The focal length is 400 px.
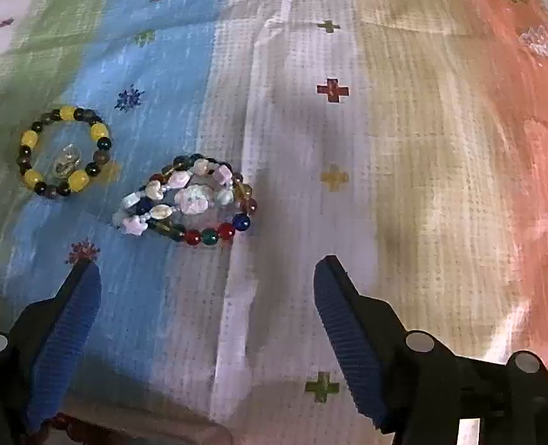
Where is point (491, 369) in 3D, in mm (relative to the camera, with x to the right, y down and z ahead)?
(54, 37, 81)

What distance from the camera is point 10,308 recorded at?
200 mm

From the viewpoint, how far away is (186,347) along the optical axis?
193 millimetres

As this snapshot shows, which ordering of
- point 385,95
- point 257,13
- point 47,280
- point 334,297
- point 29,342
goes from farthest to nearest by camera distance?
point 257,13, point 385,95, point 47,280, point 334,297, point 29,342

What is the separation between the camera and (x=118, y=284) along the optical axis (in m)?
0.21

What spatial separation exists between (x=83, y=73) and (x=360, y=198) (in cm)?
22.7

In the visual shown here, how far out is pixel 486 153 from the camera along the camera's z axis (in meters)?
0.21

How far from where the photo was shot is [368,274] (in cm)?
19.7

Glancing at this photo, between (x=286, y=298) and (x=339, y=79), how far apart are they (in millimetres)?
139

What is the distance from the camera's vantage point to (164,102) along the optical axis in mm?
248

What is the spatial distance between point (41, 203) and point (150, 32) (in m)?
0.16

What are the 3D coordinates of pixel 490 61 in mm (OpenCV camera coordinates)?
(162, -108, 237)

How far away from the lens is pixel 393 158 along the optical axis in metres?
0.22

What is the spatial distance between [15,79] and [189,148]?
194mm

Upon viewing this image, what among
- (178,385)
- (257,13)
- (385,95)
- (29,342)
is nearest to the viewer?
(29,342)

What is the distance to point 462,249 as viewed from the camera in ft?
0.65

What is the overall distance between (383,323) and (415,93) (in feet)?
0.60

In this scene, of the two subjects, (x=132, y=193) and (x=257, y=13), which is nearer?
(x=132, y=193)

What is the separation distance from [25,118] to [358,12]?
271 mm

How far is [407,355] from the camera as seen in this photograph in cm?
8.0

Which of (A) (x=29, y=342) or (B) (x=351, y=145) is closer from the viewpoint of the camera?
(A) (x=29, y=342)

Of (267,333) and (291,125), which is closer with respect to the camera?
(267,333)

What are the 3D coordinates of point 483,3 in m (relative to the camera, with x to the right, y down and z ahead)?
(0.184, -0.172, 0.260)
